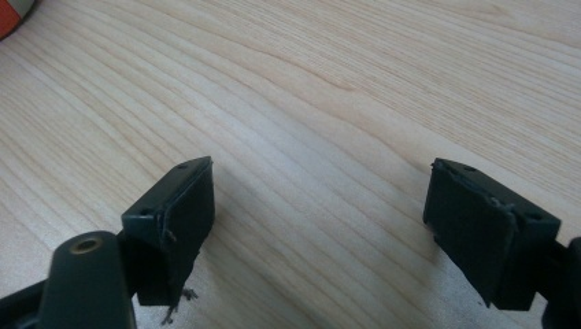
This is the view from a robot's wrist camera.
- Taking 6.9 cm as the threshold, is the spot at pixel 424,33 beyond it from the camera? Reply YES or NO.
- YES
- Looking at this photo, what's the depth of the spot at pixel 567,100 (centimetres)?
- 14.4 cm, roughly.
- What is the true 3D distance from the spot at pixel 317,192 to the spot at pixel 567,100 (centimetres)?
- Best guess: 13.1 cm.
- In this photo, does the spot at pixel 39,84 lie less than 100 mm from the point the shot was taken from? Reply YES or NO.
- NO
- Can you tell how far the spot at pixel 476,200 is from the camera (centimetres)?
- I'd estimate 7.5 cm.
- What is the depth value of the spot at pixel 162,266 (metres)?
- 0.070 m, roughly.
